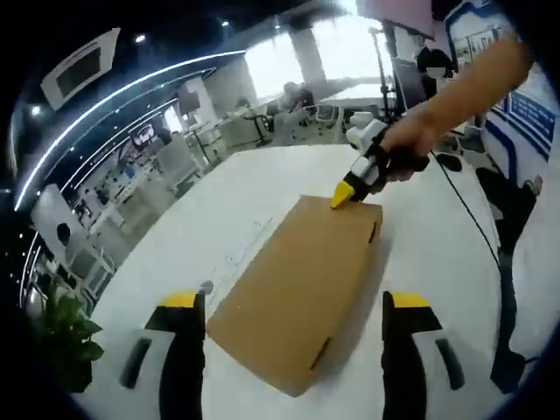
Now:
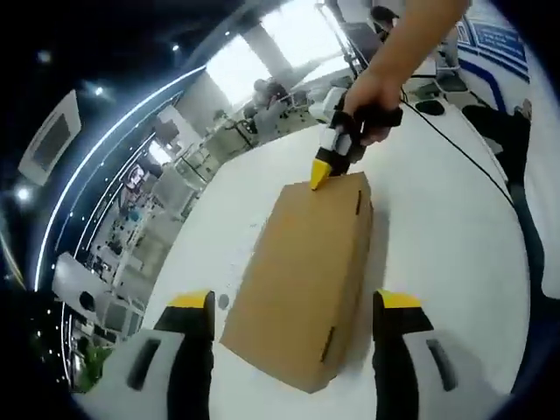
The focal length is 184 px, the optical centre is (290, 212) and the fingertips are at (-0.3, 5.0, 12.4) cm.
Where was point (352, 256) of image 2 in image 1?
[358, 278]
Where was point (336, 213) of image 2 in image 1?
[350, 237]
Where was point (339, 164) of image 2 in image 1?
[361, 192]
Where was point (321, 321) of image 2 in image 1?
[320, 331]
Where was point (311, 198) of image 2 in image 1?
[329, 215]
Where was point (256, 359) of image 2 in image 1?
[244, 356]
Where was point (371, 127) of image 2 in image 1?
[398, 166]
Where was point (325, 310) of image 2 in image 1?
[324, 323]
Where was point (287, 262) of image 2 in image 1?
[295, 271]
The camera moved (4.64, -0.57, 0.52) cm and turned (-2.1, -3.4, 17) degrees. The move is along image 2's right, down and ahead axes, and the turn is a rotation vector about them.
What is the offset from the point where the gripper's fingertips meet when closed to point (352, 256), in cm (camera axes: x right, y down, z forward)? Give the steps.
Match in image 1: (358, 278)
Lens distortion: too large to triangulate
Depth by eye ≈ 19.2 cm
Right of the camera ≈ 6.8 cm
Down from the camera ≈ 5.0 cm
Offset = (right, down, depth) - fingertips = (6.8, 5.0, 19.2) - (-0.3, 5.0, 12.4) = (7.1, 0.0, 6.8) cm
If I closed now, would that point be between the fingertips? no
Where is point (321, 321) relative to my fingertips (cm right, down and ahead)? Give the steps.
Match in image 1: (320, 331)
Lens distortion: too large to triangulate
Depth by eye ≈ 16.1 cm
Right of the camera ≈ 3.1 cm
Down from the camera ≈ 11.1 cm
Offset = (right, down, depth) - fingertips = (3.1, 11.1, 16.1) - (-0.3, 5.0, 12.4) = (3.4, 6.1, 3.7) cm
If I closed now, would that point be between the fingertips? no
